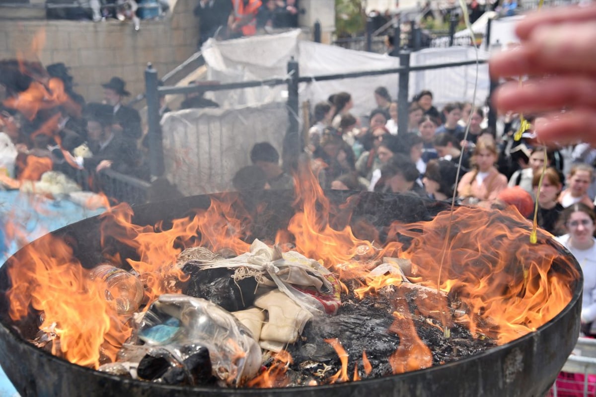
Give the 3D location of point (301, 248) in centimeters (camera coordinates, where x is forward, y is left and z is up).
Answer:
(404, -3, -35)

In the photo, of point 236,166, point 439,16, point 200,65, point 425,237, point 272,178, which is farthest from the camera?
point 439,16

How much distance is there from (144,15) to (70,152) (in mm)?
6219

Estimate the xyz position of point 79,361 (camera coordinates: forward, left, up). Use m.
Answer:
(2.57, 0.98, -0.73)

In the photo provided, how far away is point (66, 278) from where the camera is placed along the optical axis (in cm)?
324

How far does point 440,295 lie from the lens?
3.15 meters

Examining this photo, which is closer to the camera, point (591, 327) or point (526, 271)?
point (526, 271)

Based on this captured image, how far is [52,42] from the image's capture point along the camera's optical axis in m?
11.0

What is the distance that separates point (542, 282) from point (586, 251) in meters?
1.56

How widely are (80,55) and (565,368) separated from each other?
1060cm

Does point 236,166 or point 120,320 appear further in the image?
point 236,166

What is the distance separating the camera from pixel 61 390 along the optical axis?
83.0 inches

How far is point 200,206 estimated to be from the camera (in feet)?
13.6

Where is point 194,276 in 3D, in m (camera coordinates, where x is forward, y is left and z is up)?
(3.18, 0.57, -0.43)

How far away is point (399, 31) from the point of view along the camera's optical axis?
1386cm

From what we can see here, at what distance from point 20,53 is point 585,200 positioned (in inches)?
395

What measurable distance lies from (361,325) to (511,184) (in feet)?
12.6

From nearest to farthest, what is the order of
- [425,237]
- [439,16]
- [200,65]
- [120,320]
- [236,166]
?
[120,320] → [425,237] → [236,166] → [200,65] → [439,16]

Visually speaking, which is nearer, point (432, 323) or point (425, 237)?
point (432, 323)

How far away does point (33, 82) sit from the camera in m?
7.84

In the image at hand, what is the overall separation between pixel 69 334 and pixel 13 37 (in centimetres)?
982

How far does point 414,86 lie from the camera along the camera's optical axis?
10.7 meters

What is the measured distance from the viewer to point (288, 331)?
2.65 metres
